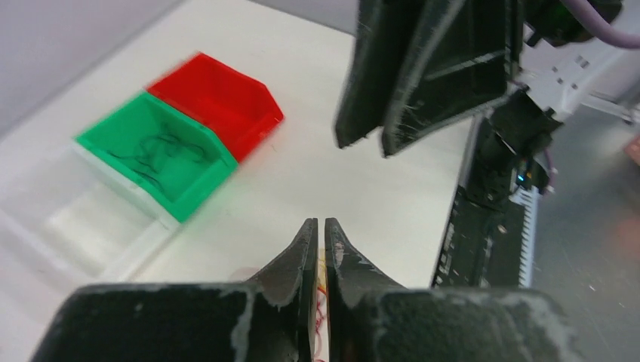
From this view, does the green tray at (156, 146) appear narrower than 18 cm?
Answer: Yes.
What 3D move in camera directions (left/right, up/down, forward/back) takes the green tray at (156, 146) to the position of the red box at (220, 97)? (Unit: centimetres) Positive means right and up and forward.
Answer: 8.5, 9.6, 6.2
